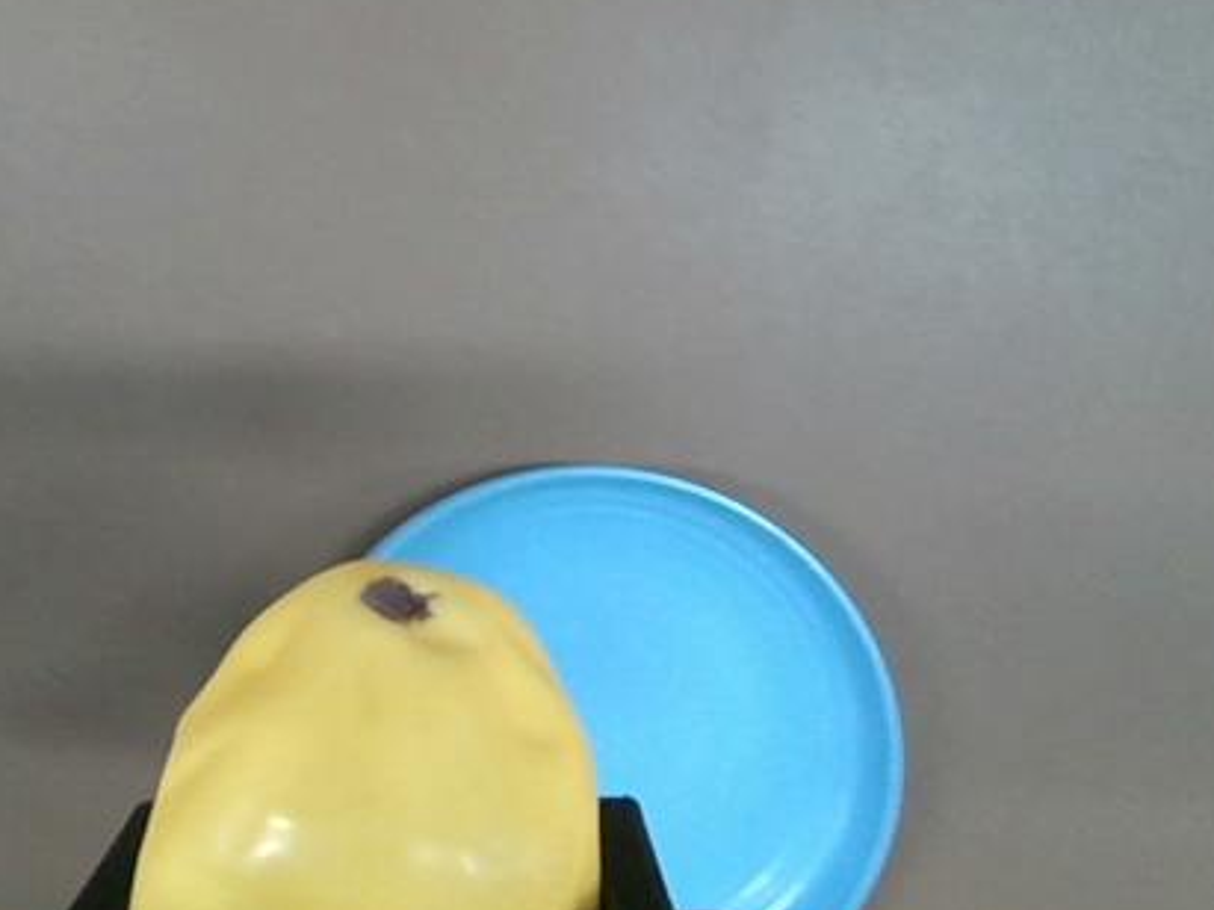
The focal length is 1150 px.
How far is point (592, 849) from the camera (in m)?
0.122
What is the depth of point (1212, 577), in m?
0.363
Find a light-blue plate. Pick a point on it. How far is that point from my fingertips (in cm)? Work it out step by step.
Where the fingertips would meet: pixel (386, 852), depth ≈ 16.4 cm
Light-blue plate: pixel (722, 666), depth ≈ 37.7 cm
Forward = object depth - fingertip depth = 37.7 - 16.4 = 21.3 cm
Right of the fingertips ≈ 9.7 cm
Down from the fingertips ≈ 1.6 cm
Straight-line distance = sqrt(forward^2 + right^2 + down^2) = sqrt(21.3^2 + 9.7^2 + 1.6^2) = 23.5 cm
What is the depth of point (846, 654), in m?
0.360
